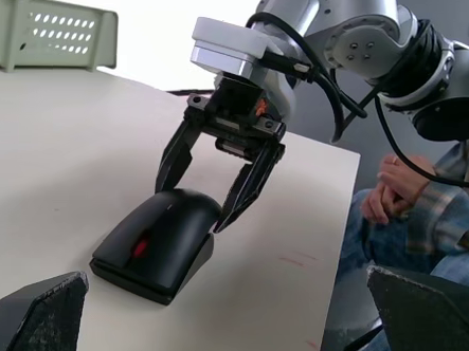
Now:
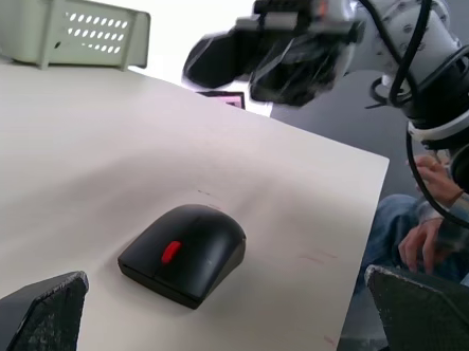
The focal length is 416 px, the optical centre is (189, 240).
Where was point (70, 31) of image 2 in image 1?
[35, 32]
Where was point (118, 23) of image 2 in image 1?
[84, 23]
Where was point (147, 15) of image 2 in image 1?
[114, 14]
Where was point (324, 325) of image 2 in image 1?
[306, 327]
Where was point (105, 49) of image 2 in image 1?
[72, 49]
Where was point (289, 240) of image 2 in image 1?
[267, 241]
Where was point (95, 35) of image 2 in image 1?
[62, 36]
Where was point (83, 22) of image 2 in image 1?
[48, 23]
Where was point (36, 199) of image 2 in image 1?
[7, 210]
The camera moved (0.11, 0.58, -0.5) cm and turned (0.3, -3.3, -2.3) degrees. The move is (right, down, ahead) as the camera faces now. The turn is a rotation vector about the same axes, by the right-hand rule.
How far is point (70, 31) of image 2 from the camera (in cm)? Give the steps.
Match in image 1: (35, 32)
Lens distortion: small
Without the rotation = (35, 32) rotated by (-0.3, 3.3, 2.3) degrees = (70, 33)
Parallax in y = 33 - 31 = 2 px, too small to triangulate
Estimated depth: about 68.7 cm
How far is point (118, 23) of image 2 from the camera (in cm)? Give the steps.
Match in image 1: (84, 23)
Lens distortion: small
Without the rotation = (84, 23) rotated by (-0.3, 3.3, 2.3) degrees = (118, 25)
Parallax in y = 25 - 23 = 2 px, too small to triangulate
Estimated depth: about 76.6 cm
